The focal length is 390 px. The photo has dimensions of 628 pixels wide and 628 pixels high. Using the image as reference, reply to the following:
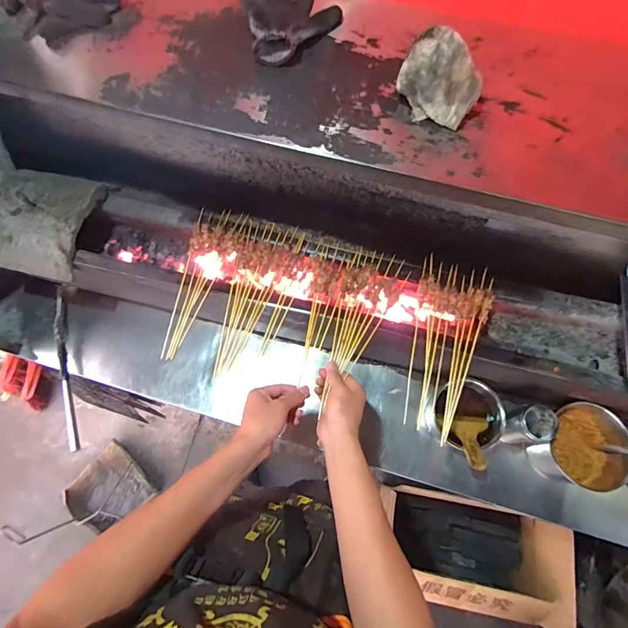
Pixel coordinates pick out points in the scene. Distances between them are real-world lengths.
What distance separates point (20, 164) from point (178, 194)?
1.117 ft

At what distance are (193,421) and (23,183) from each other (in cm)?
103.7

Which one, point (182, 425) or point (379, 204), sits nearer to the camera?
point (379, 204)

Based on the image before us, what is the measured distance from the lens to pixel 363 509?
507 millimetres

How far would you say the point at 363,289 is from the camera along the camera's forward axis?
69.8 cm

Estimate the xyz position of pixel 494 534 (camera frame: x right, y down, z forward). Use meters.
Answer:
(0.608, 0.743, 1.311)

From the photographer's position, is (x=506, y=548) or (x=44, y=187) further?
(x=506, y=548)

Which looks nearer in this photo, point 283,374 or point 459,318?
point 459,318

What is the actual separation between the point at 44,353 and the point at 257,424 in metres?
0.646

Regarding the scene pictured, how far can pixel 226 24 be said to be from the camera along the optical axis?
631 mm

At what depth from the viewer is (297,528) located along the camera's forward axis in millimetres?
599

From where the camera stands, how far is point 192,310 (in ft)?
2.298

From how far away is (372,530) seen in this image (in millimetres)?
491

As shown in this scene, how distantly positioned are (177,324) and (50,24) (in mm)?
540

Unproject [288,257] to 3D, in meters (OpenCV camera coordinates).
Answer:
(-0.047, -0.105, 0.723)

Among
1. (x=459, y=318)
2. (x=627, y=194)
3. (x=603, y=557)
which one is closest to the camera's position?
(x=627, y=194)

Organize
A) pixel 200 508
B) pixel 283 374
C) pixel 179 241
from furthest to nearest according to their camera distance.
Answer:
pixel 283 374 → pixel 179 241 → pixel 200 508

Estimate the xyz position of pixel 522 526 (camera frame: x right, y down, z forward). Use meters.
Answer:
(0.672, 0.683, 1.253)

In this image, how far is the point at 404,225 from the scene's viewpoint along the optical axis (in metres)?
0.796

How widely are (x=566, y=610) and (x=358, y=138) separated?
1297mm

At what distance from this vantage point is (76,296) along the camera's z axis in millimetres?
915

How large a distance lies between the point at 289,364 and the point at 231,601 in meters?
0.598

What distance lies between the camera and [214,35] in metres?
0.631
